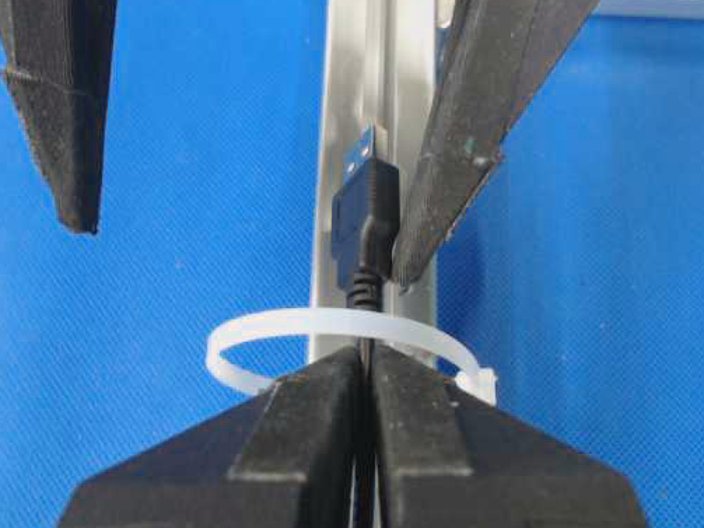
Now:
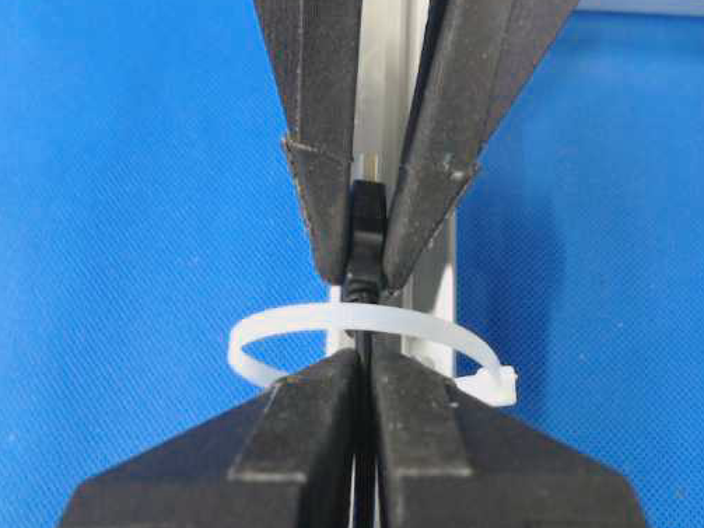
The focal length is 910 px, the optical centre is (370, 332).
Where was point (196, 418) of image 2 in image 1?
[179, 424]
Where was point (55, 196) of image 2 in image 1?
[36, 204]
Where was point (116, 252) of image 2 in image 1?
[98, 260]
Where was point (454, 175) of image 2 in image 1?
moved
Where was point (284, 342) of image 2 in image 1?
[267, 347]
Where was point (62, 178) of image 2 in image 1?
[43, 186]
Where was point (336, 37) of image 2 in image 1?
moved
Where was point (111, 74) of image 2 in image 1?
hidden
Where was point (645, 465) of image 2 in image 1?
[628, 465]
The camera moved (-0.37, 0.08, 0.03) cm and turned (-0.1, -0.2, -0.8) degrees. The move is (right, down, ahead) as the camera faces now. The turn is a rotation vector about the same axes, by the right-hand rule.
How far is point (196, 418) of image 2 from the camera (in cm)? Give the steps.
Match in image 1: (179, 424)
Lens distortion: small
Corrected for the turn = (179, 424) rotated by (0.1, 0.2, 0.8) degrees = (181, 420)
Disparity in x = 181 − 196 = -15 px
Pixels from centre = 181 − 370 = -189 px
Depth = (focal length × move right − pixels from centre × move ahead) / disparity = (910 × (-0.37) − (-189) × 0.03) / (-15) = (-336.7 − (-5.67)) / (-15) = -331.03 / (-15) = 22.1 cm
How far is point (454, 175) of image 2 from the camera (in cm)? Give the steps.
Match in image 1: it moved, so can't triangulate
Estimated depth ≈ 14.5 cm
